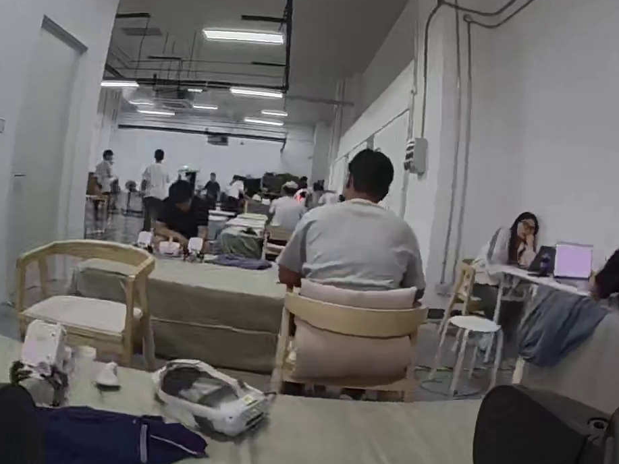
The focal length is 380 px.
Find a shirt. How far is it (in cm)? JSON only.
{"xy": [350, 244], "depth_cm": 133.8}
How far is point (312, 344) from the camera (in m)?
1.237
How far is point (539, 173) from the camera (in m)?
2.719
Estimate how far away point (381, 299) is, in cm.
120.5
